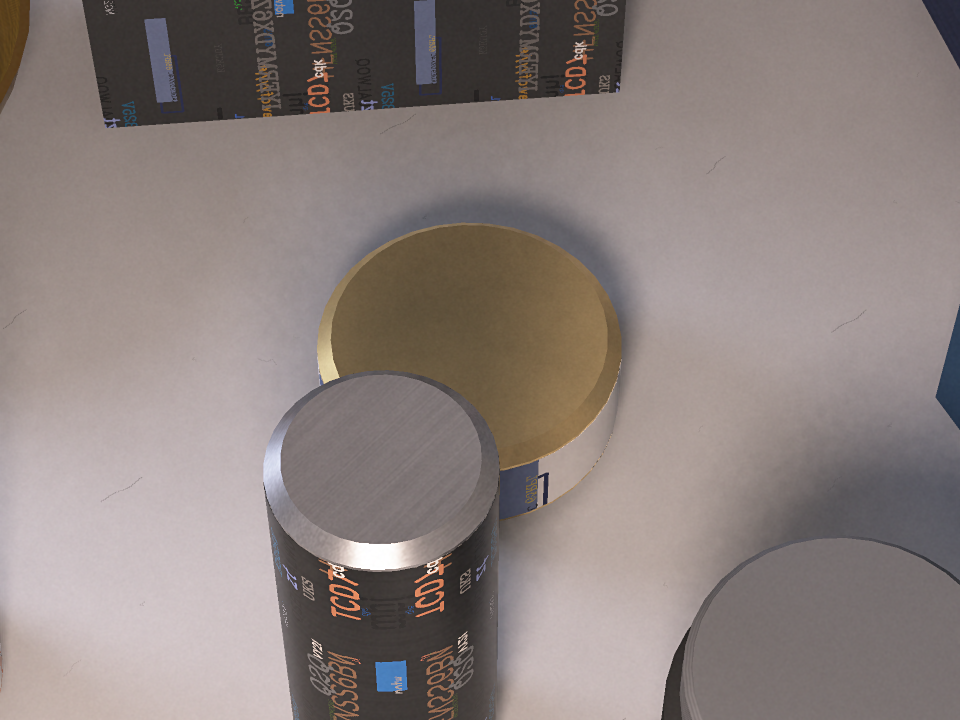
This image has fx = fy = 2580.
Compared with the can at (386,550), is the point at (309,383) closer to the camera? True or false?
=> false
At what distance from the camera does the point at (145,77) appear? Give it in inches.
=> Depth: 30.9 in.
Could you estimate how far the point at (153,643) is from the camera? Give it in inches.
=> It's 27.5 in away.
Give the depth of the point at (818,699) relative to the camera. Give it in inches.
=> About 22.6 in.
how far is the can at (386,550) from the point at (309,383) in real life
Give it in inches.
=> Straight line: 7.5 in.
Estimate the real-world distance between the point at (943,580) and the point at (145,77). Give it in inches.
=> They're about 12.4 in apart.
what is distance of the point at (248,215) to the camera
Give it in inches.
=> That's 30.8 in.
